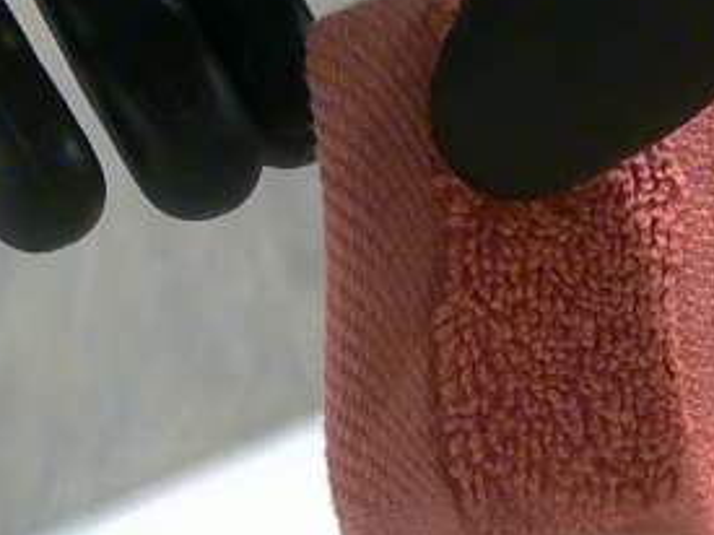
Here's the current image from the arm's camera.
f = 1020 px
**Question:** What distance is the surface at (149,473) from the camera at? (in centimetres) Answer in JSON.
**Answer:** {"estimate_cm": 71.7}

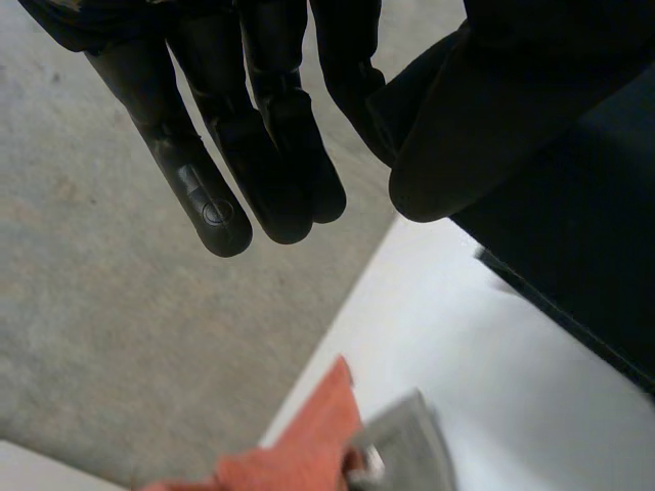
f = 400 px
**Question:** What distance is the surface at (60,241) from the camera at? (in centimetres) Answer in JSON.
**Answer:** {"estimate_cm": 52.3}

